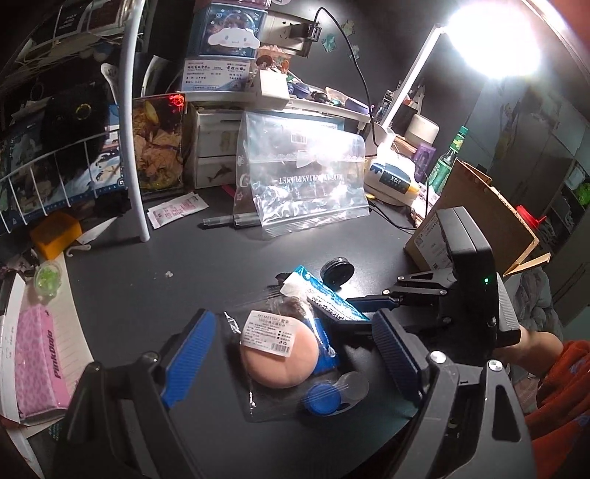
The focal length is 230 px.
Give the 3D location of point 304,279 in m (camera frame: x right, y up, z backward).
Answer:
(0.010, -0.032, -0.239)

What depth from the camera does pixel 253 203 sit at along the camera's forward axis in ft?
0.967

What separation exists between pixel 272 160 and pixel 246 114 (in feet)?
0.243

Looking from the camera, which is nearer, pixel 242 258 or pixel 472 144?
pixel 242 258

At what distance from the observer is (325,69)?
0.416 meters

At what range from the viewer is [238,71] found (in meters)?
0.235

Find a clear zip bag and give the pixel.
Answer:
(299, 173)

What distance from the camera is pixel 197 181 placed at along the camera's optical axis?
0.322 meters

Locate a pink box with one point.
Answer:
(41, 361)

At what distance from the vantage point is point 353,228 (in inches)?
14.27

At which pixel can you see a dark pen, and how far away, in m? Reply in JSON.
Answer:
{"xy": [231, 222], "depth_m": 0.298}

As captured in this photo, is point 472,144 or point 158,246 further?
point 472,144

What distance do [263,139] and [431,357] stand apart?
0.970ft

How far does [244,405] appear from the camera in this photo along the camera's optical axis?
155 mm

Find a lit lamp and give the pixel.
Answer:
(490, 41)

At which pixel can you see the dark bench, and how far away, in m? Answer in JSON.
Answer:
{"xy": [155, 295], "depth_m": 0.200}

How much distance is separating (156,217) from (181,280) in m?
0.113

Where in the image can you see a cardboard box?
(476, 217)

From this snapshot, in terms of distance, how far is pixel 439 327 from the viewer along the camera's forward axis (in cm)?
15.3

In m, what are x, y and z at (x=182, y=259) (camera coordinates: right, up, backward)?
(-0.130, -0.012, -0.240)

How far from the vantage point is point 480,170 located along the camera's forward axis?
1.165 metres

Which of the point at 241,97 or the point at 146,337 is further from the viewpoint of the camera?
the point at 241,97

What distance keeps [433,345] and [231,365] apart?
17.2 centimetres
